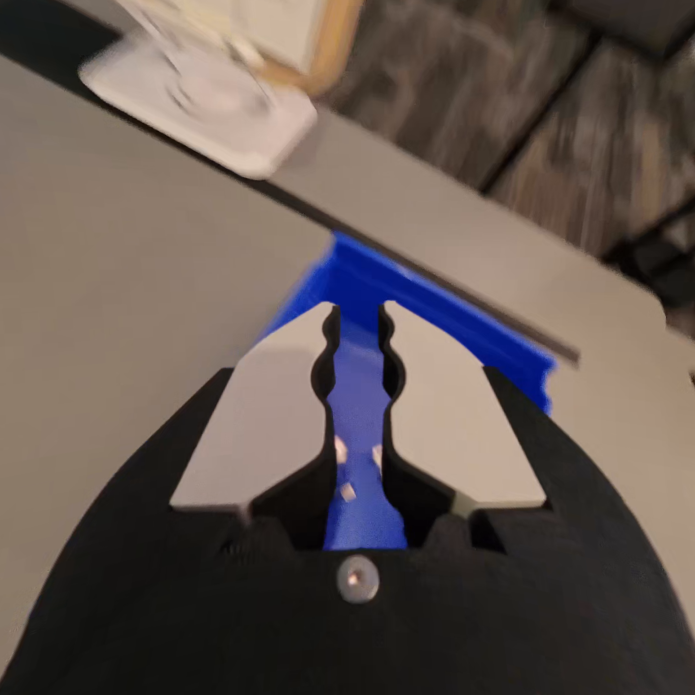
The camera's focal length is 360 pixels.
[request] need distance the blue bin near (445,315) to point (560,345)
A rough figure will do. Tell me briefly.
[reply] Looks like 22 centimeters.
[request] The blue bin near (445,315) nearer to the lens than point (560,345)?
[reply] Yes.
[request] How far is point (360,71) from me, looking through this camera? A rough figure will do. Tell me briefly.
[reply] Looks like 165 centimeters.
[request] Find the real distance, not the image one, between point (4,300) and point (179,76). A rough figure will do. Tell me briefly.
[reply] Roughly 32 centimeters in a straight line.
[request] From the camera, how far is point (593,327)? A rough figure will do. Tell me briefly.
[reply] Close to 46 centimeters.
[request] What's the distance from my viewpoint to point (4,300)? A rough figure will do. Tell me briefly.
[reply] Roughly 32 centimeters from the viewpoint.
[request] Please compute the straight-line distance between point (593,327) and point (359,239). A rough figure will do. Tell me briefly.
[reply] Somewhere around 32 centimeters.
